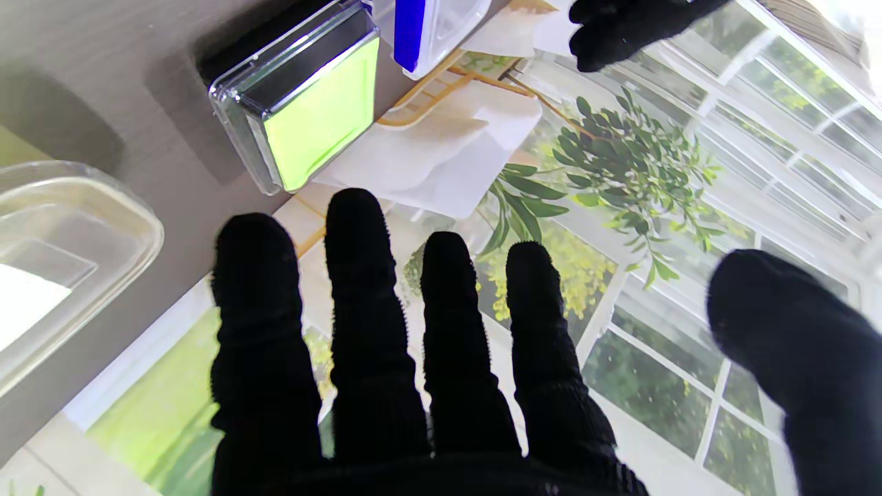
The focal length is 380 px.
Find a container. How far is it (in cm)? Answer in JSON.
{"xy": [292, 94], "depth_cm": 27.3}
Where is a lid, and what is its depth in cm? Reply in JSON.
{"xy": [80, 231], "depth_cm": 18.9}
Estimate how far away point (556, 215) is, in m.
0.566
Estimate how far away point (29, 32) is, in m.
0.166
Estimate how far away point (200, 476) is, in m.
0.394
